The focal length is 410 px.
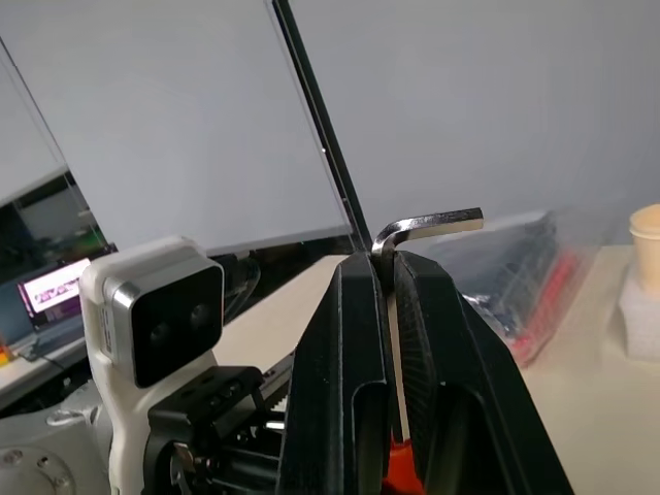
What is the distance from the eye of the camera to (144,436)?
0.149m

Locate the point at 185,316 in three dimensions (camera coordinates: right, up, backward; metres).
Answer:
(-0.051, -0.025, -0.147)

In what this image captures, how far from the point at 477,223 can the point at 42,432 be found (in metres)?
0.191

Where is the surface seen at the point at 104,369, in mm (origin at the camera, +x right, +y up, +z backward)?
(-78, -43, -142)

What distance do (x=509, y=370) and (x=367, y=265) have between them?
3.5 cm

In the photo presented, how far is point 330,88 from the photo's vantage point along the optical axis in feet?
2.845

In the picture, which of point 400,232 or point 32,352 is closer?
point 400,232

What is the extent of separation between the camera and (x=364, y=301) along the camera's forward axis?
2.91 inches

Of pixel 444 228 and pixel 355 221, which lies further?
pixel 355 221

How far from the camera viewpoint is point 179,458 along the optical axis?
138mm

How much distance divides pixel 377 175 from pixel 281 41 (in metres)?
0.362

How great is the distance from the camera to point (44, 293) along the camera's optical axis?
1233mm

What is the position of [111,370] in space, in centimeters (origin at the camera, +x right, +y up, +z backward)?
(-7.5, -4.4, -14.2)

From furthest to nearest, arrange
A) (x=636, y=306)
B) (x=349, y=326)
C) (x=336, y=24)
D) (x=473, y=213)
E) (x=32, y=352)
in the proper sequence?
(x=32, y=352) → (x=336, y=24) → (x=636, y=306) → (x=473, y=213) → (x=349, y=326)

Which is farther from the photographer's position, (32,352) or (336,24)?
(32,352)

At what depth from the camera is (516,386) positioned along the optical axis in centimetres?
6.2

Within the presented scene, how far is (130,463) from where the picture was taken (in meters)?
0.145

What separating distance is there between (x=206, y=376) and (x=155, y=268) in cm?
5.0

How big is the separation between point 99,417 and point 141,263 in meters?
0.079

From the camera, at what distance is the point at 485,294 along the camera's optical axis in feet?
1.260

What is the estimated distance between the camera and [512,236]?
469 mm

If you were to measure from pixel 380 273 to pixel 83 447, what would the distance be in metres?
0.160

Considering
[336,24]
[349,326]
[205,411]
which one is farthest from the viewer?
[336,24]
